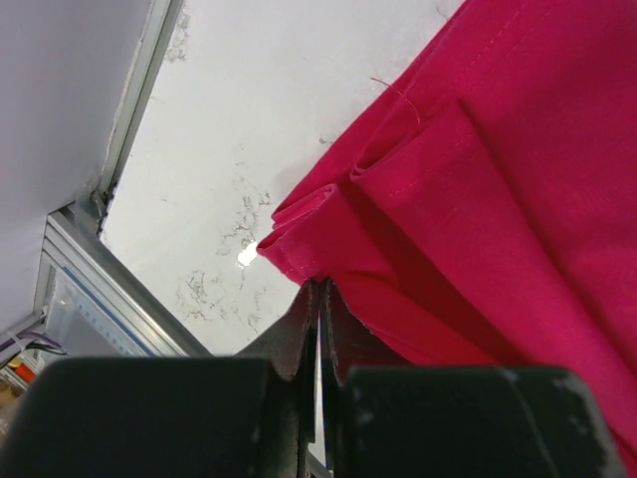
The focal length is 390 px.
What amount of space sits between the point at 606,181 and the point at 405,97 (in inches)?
3.01

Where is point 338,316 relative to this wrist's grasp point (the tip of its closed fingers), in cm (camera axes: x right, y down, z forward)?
(0.6, 0.2, -4.3)

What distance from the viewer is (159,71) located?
0.686 ft

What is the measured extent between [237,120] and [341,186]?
74 millimetres

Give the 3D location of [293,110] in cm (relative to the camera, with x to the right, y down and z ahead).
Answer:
(-1.5, -6.1, 18.3)

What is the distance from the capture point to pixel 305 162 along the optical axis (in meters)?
0.20

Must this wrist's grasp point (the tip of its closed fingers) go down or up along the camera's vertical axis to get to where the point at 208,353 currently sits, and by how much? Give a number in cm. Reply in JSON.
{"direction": "down", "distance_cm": 8.8}

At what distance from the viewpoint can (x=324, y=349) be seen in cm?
8.9

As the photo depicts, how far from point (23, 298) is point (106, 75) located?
368mm

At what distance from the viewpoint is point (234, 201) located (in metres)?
0.23

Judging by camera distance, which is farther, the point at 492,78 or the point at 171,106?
the point at 171,106

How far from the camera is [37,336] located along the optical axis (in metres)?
0.56

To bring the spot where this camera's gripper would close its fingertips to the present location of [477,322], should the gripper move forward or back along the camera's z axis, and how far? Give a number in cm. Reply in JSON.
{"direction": "forward", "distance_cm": 3.1}

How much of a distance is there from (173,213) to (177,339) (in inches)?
6.54

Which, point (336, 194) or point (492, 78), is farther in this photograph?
point (336, 194)

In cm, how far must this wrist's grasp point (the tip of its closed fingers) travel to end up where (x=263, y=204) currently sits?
9.2

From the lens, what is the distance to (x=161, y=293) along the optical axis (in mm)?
343

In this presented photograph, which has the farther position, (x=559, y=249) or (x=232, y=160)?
(x=232, y=160)

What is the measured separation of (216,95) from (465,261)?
147mm

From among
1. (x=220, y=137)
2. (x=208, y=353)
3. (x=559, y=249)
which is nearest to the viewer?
(x=559, y=249)

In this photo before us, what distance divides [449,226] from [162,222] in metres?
0.21

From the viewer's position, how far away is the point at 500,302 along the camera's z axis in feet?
0.55

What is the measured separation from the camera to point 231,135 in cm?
20.9

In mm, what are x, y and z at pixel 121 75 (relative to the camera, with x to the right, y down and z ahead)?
(-147, -120, 281)

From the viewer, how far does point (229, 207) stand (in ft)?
0.79

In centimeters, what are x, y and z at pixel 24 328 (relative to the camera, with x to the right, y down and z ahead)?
(-42.7, 12.5, 54.9)

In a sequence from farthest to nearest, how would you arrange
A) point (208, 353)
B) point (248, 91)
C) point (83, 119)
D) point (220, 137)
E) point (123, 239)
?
point (208, 353) > point (123, 239) > point (83, 119) > point (220, 137) > point (248, 91)
